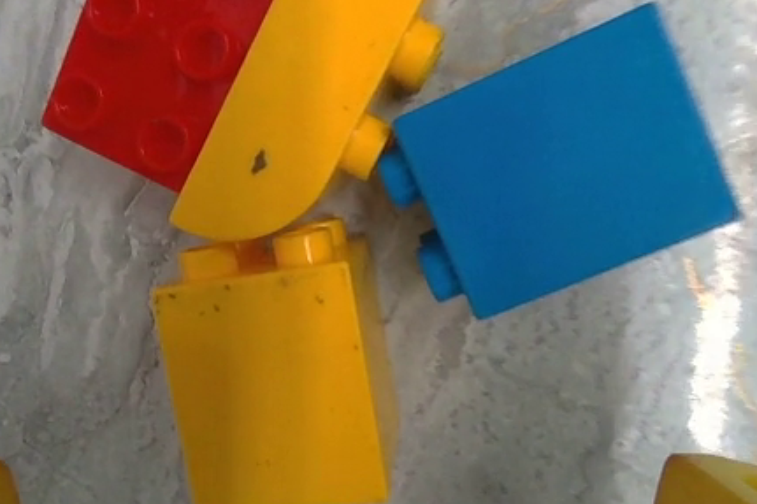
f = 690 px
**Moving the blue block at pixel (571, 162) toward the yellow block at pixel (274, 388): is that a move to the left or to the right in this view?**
left

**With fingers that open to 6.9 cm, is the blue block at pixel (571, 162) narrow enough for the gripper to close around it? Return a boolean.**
true

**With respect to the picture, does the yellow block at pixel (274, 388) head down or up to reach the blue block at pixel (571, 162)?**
up

